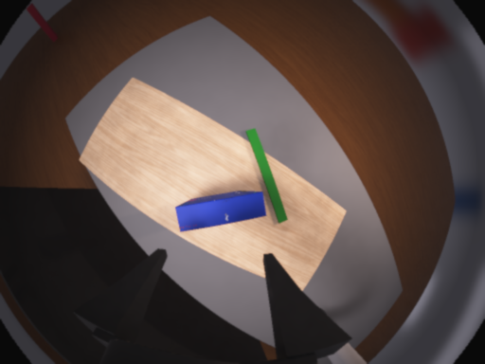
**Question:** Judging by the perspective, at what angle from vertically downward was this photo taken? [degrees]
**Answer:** 11

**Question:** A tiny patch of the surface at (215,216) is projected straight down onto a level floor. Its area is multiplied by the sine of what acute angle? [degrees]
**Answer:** 90

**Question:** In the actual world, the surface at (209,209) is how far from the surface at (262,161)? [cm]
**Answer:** 20.7

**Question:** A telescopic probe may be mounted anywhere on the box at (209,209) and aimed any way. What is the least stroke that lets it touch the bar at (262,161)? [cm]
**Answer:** 5.6

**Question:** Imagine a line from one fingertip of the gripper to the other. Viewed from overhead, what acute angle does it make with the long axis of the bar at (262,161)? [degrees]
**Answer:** 69

